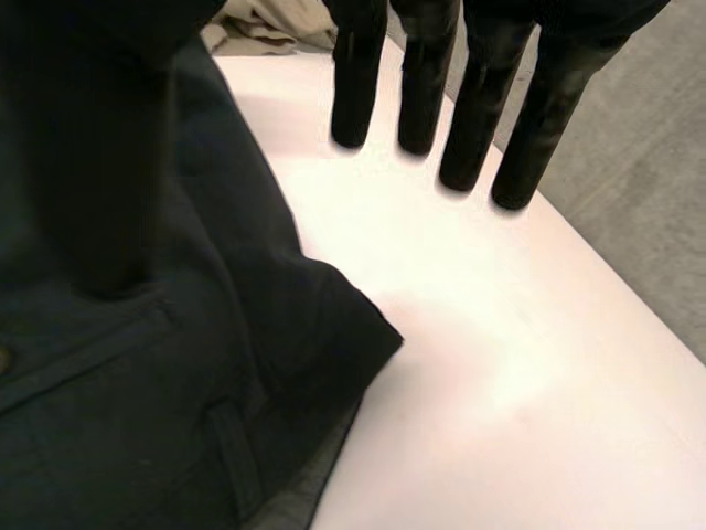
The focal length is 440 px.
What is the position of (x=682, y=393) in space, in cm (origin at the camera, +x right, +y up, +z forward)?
(35.5, -14.1, 45.9)

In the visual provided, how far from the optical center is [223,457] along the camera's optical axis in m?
0.22

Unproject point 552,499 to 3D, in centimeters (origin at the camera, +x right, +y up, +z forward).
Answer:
(13.9, -16.4, 29.6)

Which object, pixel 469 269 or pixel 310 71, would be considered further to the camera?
pixel 310 71

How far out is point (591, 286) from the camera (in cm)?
53.1

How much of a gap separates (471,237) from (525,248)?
0.278 ft

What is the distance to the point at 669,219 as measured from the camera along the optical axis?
54.1 cm

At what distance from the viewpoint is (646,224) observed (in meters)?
0.56

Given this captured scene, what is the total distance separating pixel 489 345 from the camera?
14.72 inches

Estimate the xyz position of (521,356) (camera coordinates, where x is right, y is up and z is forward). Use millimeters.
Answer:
(152, -84, 383)

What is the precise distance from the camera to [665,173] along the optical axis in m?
0.54

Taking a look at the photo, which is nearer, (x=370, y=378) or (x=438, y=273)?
(x=370, y=378)

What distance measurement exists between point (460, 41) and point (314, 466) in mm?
741

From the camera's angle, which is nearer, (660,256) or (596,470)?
(596,470)

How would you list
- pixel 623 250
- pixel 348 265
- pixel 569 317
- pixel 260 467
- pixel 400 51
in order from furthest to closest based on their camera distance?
pixel 400 51 → pixel 623 250 → pixel 569 317 → pixel 348 265 → pixel 260 467

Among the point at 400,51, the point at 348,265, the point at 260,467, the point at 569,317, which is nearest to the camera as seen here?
the point at 260,467

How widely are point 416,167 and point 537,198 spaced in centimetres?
23.0

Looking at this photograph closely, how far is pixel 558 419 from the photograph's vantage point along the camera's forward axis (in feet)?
1.15

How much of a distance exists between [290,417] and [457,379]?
143 mm

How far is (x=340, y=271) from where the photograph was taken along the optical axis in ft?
1.17

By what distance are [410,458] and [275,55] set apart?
51.9 cm

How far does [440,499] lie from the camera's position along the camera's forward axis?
0.26 m

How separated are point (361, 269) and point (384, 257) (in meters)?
0.03
